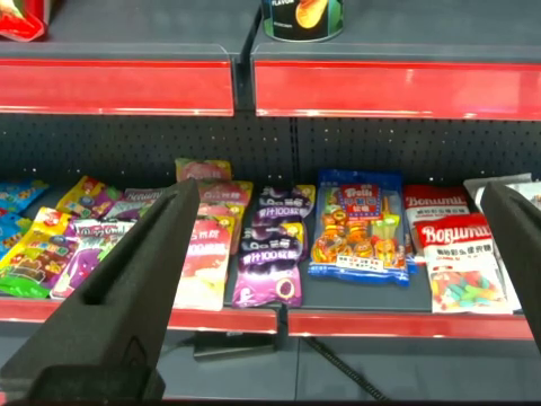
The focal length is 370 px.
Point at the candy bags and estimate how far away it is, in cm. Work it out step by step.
Pixel: (362, 226)
Opposite edges: (315, 224), (406, 229)
Size in the image = √((406 − 315)² + (229 − 224)²) = 91 px
Physical size ≈ 15.9 cm
Depth = focal length × physical size / size in the image = 370 × 15.9 / 91 = 64.6 cm
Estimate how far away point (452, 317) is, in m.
0.571
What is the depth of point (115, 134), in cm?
72.0
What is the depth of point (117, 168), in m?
0.777
